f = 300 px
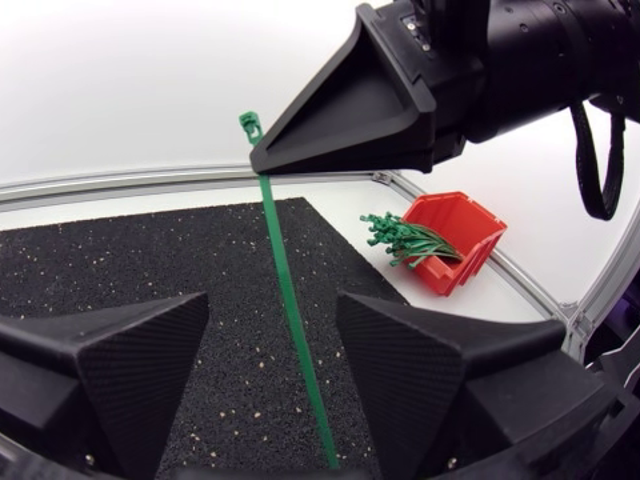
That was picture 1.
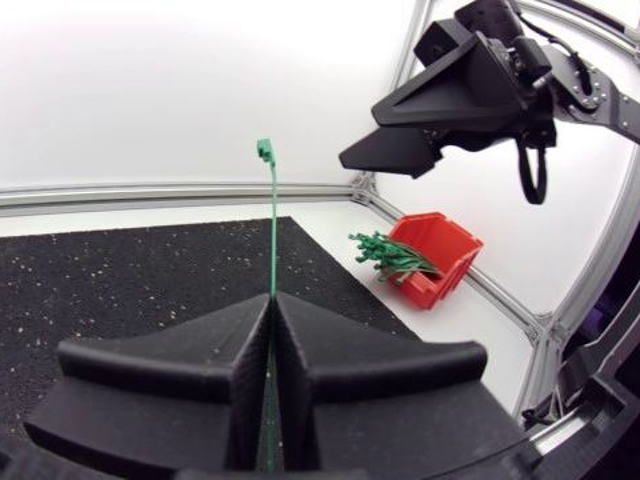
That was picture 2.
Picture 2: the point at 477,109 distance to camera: 14.1 centimeters
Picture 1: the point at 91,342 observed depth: 4.0 centimeters
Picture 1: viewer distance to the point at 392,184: 87.3 centimeters
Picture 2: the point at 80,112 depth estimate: 35.1 centimeters
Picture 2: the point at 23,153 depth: 30.5 centimeters
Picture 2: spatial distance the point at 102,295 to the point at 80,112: 31.9 centimeters
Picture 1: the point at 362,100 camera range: 10.3 centimeters
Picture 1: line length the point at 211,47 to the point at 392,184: 62.2 centimeters
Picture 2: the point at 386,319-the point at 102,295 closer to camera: the point at 102,295
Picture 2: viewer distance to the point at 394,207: 90.2 centimeters
